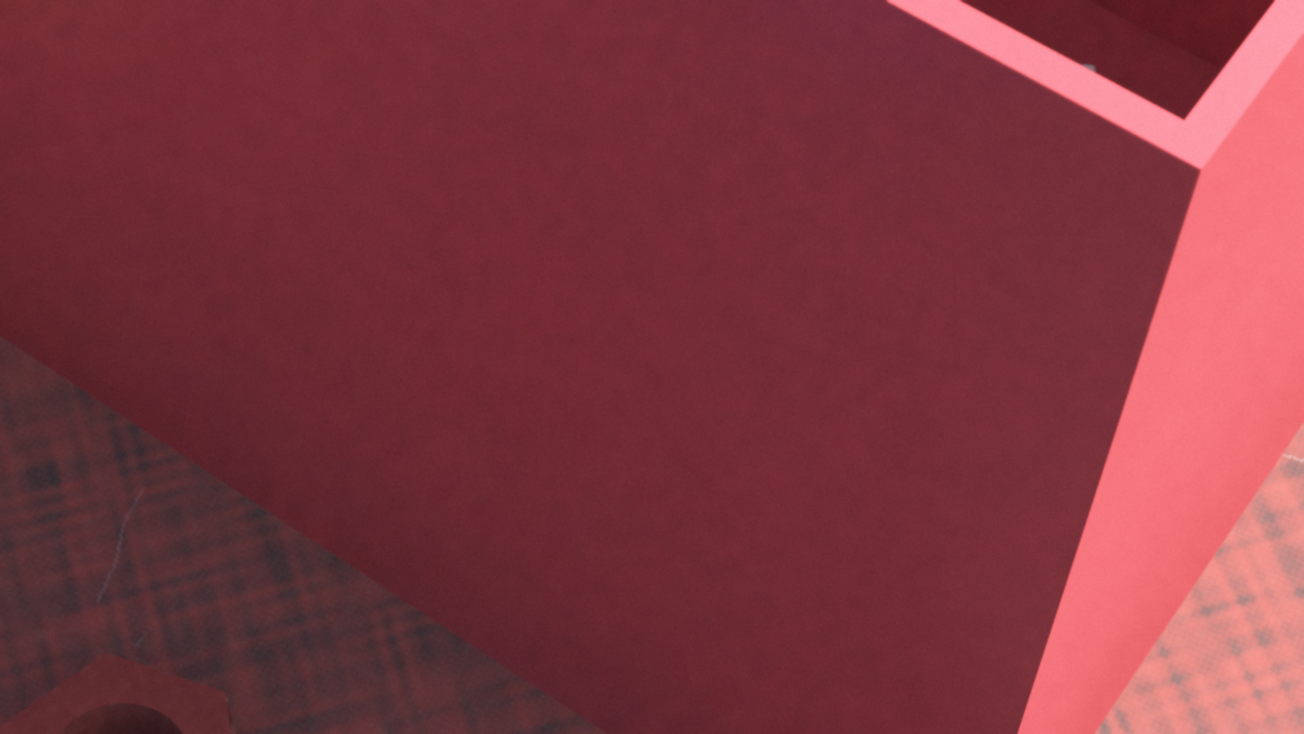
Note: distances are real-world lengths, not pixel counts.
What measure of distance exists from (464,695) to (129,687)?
0.196 feet

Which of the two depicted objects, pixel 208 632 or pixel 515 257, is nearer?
pixel 515 257

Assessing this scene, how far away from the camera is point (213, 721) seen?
45.2 centimetres

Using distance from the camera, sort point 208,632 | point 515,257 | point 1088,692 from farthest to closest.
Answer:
1. point 208,632
2. point 1088,692
3. point 515,257

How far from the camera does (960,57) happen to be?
28.0 cm

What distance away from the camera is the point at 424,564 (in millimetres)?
470

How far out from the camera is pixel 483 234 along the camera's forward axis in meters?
0.371

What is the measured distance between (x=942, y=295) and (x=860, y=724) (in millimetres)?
115

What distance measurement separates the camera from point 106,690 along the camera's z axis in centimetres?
45.5

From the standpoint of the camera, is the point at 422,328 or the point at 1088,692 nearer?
the point at 422,328

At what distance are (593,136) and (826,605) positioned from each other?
0.089 m

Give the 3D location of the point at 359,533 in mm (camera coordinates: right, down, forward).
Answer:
(-52, 30, 478)

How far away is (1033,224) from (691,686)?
0.164 metres

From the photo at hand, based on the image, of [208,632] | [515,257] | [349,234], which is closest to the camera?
[515,257]

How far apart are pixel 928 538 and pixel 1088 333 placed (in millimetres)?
62

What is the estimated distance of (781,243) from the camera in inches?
12.87

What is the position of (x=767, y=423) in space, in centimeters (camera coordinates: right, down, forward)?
(1.6, 0.8, 36.1)

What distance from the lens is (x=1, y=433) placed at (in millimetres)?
506

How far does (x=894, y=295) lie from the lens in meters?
0.320

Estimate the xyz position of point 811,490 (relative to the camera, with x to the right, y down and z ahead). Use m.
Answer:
(0.022, 0.017, 0.367)

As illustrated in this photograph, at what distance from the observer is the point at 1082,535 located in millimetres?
333

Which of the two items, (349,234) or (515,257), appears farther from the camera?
(349,234)

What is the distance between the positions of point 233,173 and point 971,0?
0.213 meters
